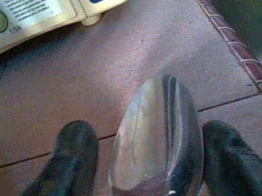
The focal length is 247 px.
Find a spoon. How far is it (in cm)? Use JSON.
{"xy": [158, 159], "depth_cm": 9.5}
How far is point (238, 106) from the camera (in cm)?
12.4
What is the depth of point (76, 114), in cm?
15.3
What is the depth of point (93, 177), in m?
0.10
